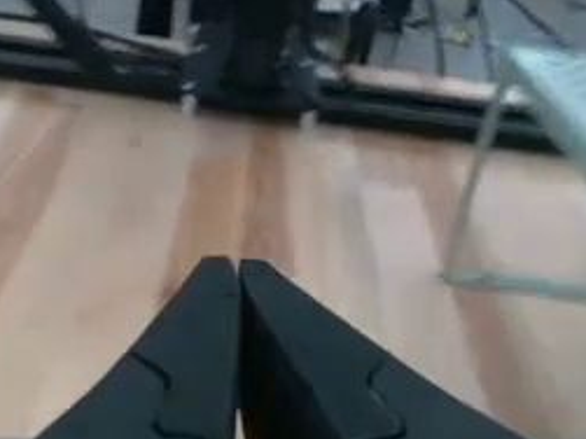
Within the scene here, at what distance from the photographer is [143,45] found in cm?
73.2

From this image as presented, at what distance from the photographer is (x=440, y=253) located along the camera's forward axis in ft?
1.735

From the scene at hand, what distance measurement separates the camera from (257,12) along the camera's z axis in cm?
64.9

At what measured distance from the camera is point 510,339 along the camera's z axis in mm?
461

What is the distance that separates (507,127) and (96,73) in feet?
1.221

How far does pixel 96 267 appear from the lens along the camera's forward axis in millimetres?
442

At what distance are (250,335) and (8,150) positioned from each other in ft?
1.661

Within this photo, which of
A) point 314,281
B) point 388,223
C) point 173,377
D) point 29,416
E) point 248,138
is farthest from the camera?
point 248,138

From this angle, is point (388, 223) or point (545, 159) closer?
point (388, 223)

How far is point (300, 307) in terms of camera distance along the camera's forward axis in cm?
8.8

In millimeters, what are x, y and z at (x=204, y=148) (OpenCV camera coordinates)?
(-72, -57, 603)

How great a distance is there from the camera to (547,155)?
0.703 metres

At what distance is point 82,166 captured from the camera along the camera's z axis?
542 millimetres

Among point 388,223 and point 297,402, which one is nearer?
point 297,402

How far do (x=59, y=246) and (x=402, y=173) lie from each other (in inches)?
11.36

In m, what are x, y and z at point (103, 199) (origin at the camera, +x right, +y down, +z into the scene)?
(-0.130, -0.013, 0.509)

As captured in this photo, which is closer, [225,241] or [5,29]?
[225,241]

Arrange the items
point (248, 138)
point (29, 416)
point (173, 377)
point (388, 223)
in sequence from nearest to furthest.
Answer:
point (173, 377)
point (29, 416)
point (388, 223)
point (248, 138)

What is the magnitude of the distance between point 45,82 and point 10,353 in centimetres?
36.4

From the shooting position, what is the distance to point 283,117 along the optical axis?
0.678m

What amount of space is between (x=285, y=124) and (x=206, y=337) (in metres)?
0.601

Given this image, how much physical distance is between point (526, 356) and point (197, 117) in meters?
0.332

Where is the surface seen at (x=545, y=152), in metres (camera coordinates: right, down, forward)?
(0.217, -0.060, 0.708)
